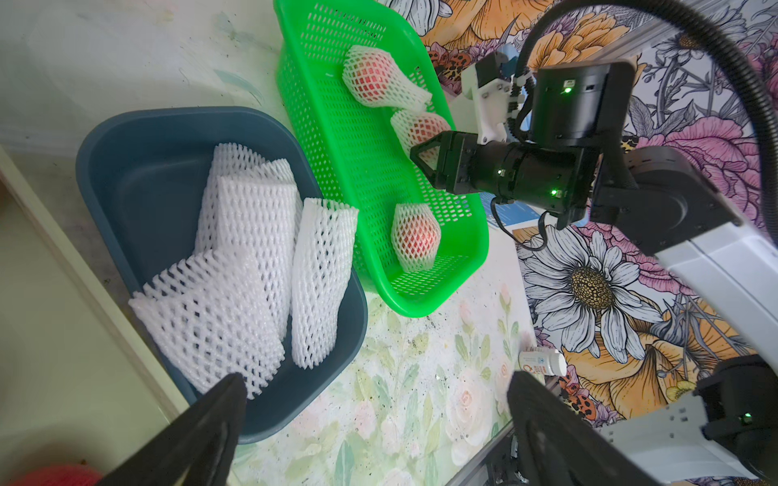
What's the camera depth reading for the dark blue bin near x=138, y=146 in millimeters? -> 216
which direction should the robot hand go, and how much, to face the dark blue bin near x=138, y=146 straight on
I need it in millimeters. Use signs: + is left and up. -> 192, 49
